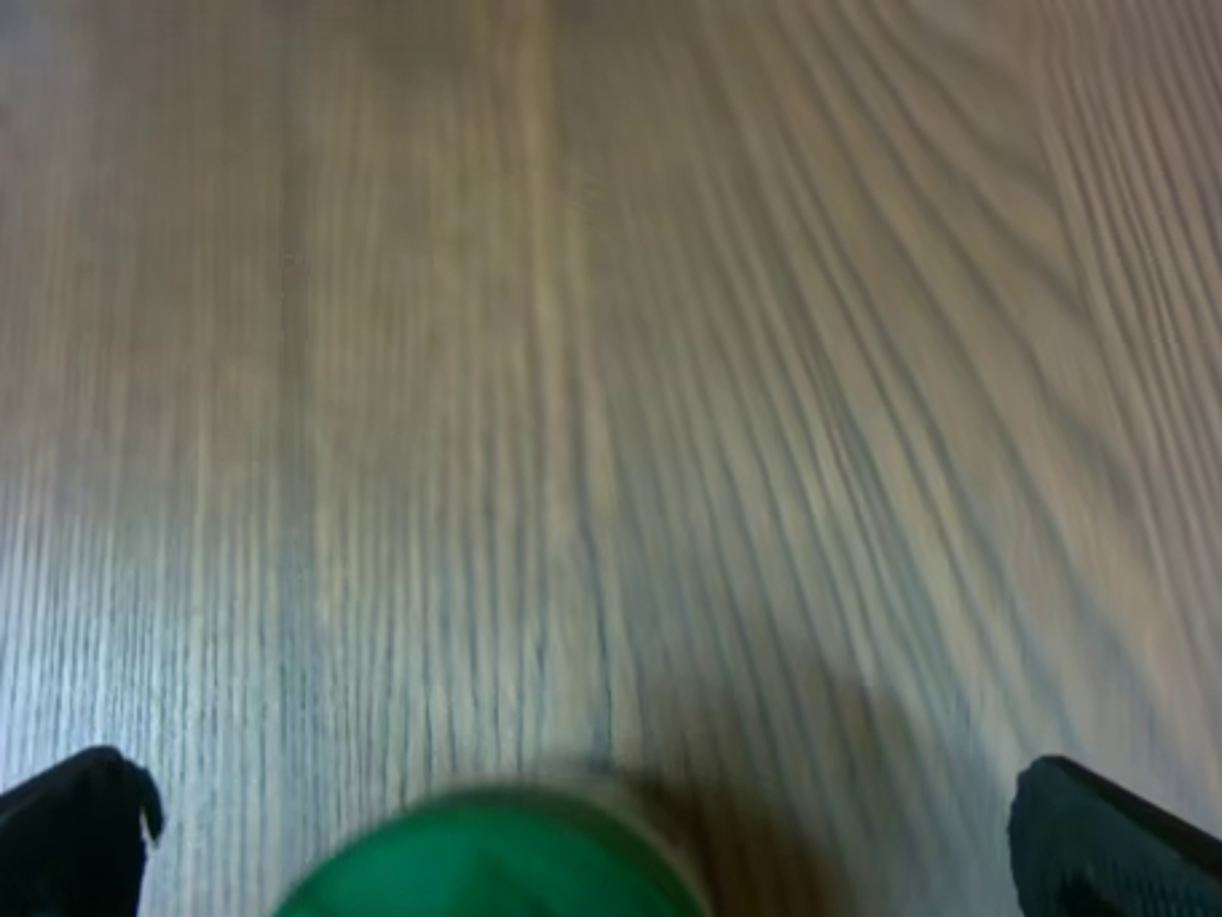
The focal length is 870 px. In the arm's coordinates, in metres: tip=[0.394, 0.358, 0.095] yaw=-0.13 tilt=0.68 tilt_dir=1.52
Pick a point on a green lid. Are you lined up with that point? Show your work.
Green lid: pixel (507, 880)
Where the gripper would land, going straight down: (628, 748)
Offset right in the image: about -0.011 m
Offset up in the image: about -0.010 m
Image right, in the arm's axes = (cos(yaw), sin(yaw)) = (cos(-0.13), sin(-0.13)) = (0.992, -0.130)
Image up, in the arm's axes = (-sin(yaw), cos(yaw)) = (0.130, 0.992)
Move = offset right * image right + offset up * image up = -0.011 * (0.992, -0.130) + (-0.010) * (0.130, 0.992) = (-0.012, -0.008) m
New position = tip + move = (0.394, 0.358) + (-0.012, -0.008) = (0.382, 0.350) m
Distance to move = sqrt((-0.012)^2 + (-0.008)^2) = 0.014 m
Lined up (within 0.02 m)? 0.014 < 0.02, so yes
